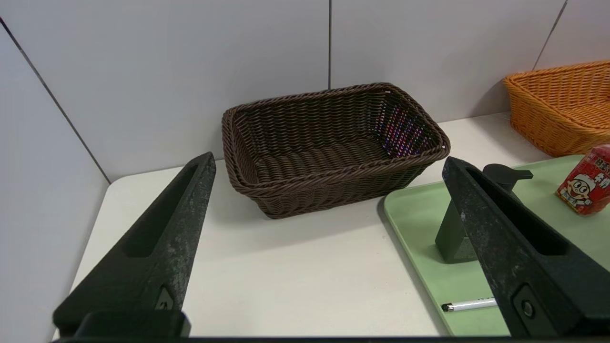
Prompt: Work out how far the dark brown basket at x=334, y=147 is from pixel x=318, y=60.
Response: 154mm.

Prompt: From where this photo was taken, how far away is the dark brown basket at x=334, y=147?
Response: 553mm.

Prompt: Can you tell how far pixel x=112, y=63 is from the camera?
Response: 413mm.

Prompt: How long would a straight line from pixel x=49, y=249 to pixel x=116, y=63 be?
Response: 252mm.

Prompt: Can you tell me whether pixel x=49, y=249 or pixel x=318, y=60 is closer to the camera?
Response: Pixel x=49, y=249.

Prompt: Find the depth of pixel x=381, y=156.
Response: 528mm.

